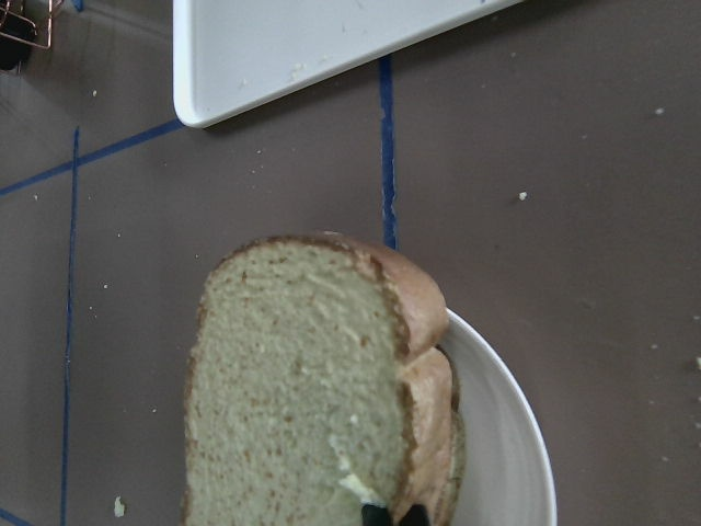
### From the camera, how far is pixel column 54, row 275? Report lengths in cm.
56.3 cm.

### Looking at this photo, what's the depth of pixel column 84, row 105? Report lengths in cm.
54.6 cm.

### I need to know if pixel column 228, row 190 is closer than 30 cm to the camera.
No.

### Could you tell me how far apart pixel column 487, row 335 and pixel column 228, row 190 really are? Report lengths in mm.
233 mm.

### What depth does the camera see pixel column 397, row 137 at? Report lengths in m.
0.307 m.

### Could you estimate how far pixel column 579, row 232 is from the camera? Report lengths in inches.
9.6 in.

